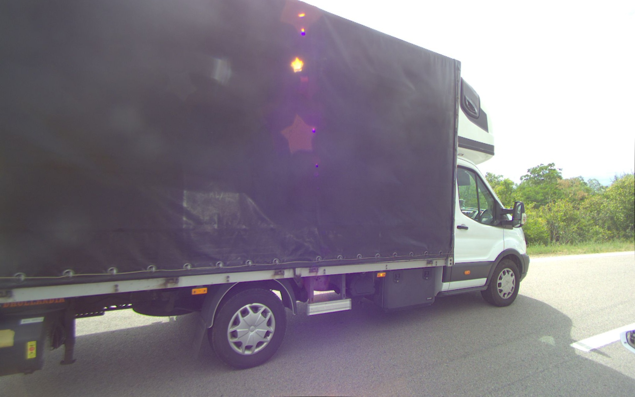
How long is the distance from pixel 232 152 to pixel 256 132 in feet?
0.87

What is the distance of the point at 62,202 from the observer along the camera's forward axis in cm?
205

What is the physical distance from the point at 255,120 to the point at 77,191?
52.4 inches

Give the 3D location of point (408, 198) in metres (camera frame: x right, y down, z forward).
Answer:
(0.96, -0.02, 3.52)

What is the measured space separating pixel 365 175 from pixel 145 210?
77.3 inches

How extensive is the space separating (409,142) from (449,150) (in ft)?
3.50

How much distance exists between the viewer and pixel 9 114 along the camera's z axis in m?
1.92

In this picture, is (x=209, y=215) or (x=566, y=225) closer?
(x=209, y=215)

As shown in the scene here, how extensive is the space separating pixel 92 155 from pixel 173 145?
1.61ft

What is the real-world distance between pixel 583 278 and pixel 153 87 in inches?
315

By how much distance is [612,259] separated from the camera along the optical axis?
29.3 feet

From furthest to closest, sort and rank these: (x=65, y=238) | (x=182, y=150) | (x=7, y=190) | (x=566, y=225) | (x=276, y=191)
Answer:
1. (x=566, y=225)
2. (x=276, y=191)
3. (x=182, y=150)
4. (x=65, y=238)
5. (x=7, y=190)

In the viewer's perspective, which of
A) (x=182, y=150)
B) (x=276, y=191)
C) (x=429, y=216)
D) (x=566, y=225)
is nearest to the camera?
(x=182, y=150)

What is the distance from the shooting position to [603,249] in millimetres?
10806

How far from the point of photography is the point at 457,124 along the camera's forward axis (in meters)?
4.26

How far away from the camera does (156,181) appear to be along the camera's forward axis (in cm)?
232

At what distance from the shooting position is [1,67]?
1.91m

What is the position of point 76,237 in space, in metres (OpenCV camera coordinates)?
(-1.55, 0.22, 2.08)

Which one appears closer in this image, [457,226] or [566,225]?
[457,226]

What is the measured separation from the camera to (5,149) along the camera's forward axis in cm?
190

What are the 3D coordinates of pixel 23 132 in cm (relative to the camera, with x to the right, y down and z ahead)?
(-177, -39, 194)

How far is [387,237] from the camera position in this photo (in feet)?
11.4

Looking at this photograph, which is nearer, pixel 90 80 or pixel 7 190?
pixel 7 190
